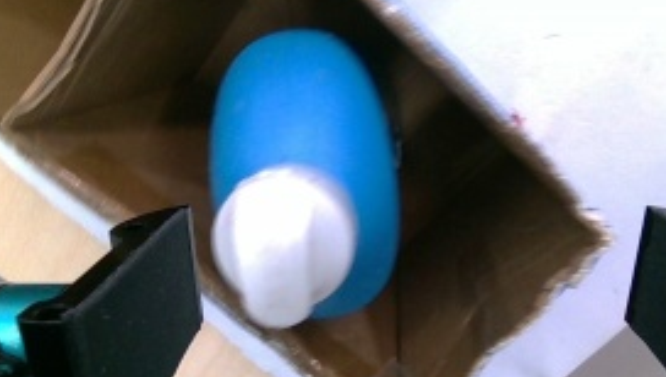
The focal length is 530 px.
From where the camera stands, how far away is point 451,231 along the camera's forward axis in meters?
0.27

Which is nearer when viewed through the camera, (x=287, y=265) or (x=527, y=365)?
(x=287, y=265)

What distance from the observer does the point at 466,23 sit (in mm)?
289

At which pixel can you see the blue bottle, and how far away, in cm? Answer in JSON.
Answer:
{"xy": [302, 170], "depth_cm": 12.5}

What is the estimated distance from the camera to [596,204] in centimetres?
30.6

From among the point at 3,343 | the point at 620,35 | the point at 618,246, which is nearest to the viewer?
the point at 3,343

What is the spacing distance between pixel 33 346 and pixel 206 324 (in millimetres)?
312

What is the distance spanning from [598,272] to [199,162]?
0.25 metres

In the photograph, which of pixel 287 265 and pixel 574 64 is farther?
pixel 574 64

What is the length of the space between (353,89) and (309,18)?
6.53 inches

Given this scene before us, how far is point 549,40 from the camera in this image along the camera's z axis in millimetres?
286

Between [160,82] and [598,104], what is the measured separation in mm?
231

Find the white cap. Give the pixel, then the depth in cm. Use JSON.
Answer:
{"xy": [285, 246], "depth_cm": 11.4}

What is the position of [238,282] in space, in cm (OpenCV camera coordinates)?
(-1.8, 1.8, 10.2)

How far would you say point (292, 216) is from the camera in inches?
4.52

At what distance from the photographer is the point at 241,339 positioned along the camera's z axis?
1.189ft

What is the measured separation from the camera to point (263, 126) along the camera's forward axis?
137 millimetres

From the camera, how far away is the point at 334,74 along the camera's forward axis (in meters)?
0.15

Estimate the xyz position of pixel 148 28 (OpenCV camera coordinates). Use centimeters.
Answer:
(-6.4, -5.5, 19.2)
